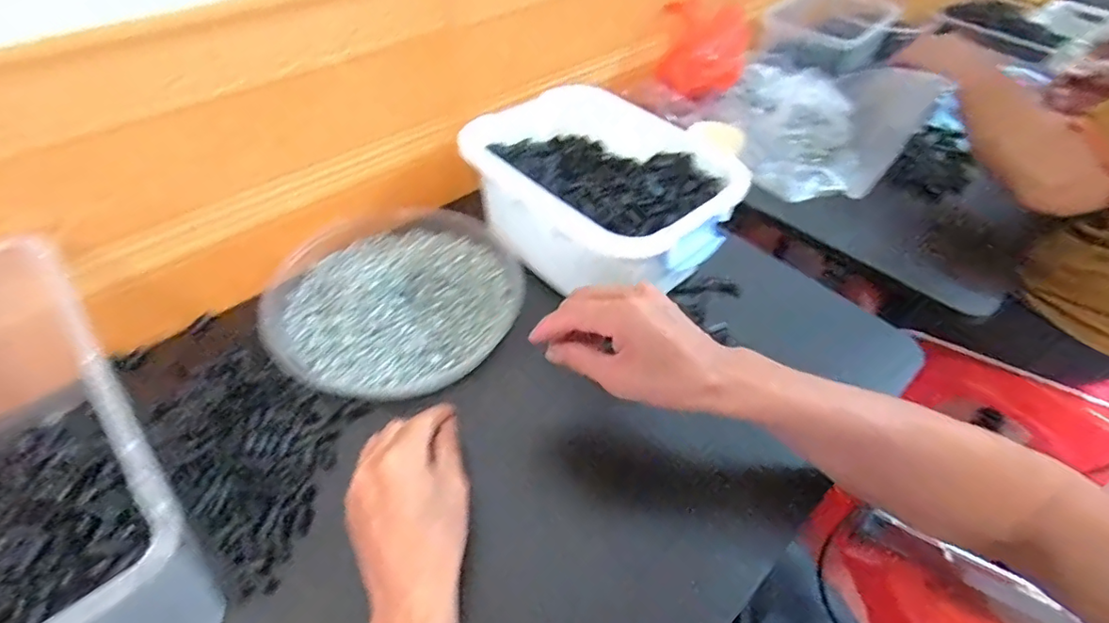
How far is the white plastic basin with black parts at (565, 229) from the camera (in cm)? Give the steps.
Endpoints: (480, 186), (750, 186)
True span: about 27.7 cm
Apparent span = 750 - 480 = 270 px
Focal length: about 540 px
Distance = focal length * true span / apparent span = 540 * 27.7 / 270 = 55.4 cm
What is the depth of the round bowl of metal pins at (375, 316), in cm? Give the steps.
Endpoints: (257, 304), (522, 304)
True span: about 25.3 cm
Apparent span = 522 - 257 = 265 px
Distance = focal length * true span / apparent span = 540 * 25.3 / 265 = 51.6 cm
